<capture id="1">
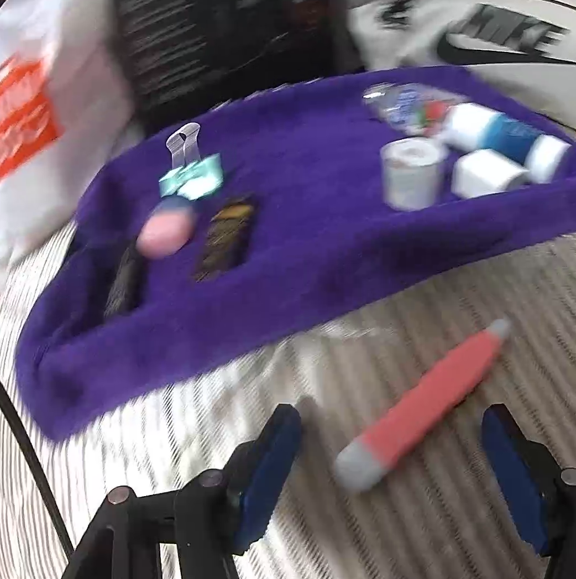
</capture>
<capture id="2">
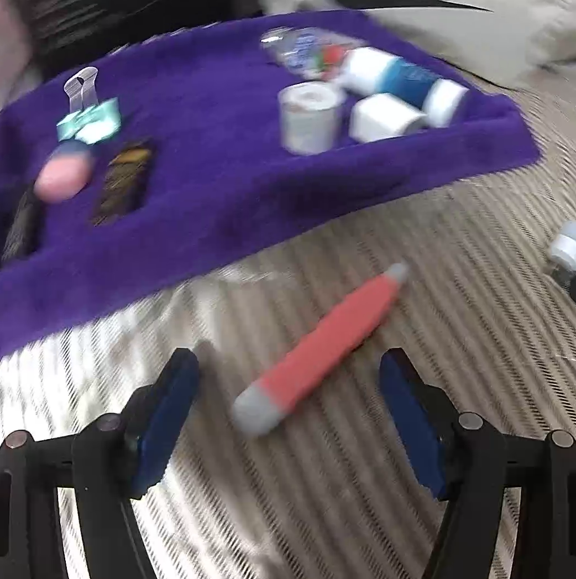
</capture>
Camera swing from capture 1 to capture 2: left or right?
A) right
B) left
A)
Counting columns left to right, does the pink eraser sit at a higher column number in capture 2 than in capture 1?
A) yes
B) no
B)
